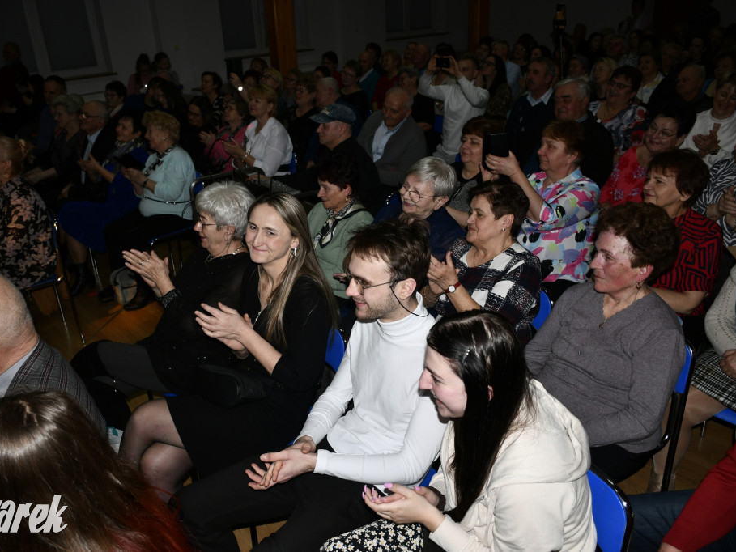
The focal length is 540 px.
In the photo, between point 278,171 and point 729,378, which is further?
point 278,171

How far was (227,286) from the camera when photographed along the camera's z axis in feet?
7.69

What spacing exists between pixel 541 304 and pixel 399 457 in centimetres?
102

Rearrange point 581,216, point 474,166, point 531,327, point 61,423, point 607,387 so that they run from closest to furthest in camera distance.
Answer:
1. point 61,423
2. point 607,387
3. point 531,327
4. point 581,216
5. point 474,166

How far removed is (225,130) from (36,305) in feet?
7.31

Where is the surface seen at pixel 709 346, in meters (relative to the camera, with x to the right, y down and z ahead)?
(1.53, 0.32, 2.49)

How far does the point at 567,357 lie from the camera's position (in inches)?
78.0

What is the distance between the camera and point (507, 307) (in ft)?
7.05

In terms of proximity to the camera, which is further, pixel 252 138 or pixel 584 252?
pixel 252 138

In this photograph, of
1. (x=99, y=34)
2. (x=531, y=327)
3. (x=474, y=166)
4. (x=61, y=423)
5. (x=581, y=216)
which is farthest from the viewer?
(x=99, y=34)

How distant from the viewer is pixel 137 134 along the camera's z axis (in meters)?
4.50

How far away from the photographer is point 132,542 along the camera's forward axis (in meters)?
1.09

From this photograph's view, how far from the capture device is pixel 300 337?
198 centimetres

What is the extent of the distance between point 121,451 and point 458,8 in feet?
44.2

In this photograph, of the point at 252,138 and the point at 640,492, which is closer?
the point at 640,492

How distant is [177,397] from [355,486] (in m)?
0.82

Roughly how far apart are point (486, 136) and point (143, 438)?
8.01 ft

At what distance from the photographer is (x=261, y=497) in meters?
1.68

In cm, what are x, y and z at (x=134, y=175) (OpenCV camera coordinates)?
(-179, -77, 411)

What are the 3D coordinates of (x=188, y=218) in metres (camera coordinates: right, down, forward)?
(-1.40, -0.45, 4.19)

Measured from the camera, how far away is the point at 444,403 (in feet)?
4.47

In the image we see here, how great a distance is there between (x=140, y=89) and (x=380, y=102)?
403cm

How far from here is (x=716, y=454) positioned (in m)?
2.57
